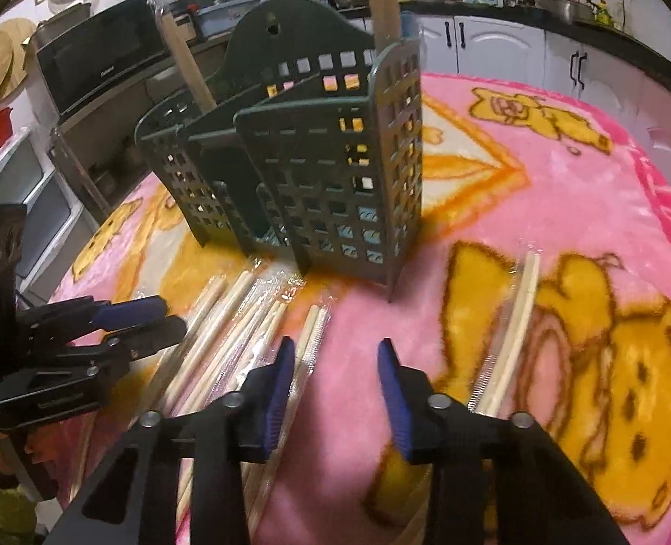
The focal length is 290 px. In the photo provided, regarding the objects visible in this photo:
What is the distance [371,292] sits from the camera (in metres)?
0.164

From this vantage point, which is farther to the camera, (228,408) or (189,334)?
(189,334)

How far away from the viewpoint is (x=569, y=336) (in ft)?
0.377

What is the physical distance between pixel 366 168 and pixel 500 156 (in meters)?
0.201

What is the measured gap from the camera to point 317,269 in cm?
18.1

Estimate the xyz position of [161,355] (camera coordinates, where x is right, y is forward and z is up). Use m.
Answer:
(-0.120, 0.165, -0.057)

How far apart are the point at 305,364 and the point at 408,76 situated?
149 mm

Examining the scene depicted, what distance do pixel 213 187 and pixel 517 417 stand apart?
7.30 inches

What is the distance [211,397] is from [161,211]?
256 mm

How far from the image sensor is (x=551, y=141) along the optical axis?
229 mm

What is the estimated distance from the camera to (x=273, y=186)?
133mm

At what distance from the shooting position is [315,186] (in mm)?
123

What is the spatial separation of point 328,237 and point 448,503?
0.129 metres

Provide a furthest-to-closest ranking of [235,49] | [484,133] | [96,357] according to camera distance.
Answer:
1. [484,133]
2. [235,49]
3. [96,357]

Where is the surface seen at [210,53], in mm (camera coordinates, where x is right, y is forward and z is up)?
(-686, 1108, 1209)

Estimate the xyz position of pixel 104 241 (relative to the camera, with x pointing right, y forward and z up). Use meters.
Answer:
(-0.327, 0.304, 0.045)

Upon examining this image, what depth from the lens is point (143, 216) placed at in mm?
303

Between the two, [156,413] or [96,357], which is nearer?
[156,413]

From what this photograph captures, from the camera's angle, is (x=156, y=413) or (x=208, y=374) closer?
(x=156, y=413)

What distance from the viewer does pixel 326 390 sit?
133mm

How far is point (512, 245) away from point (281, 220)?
0.480 feet

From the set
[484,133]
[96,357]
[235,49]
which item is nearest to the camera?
[96,357]

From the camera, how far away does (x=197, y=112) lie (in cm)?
18.1
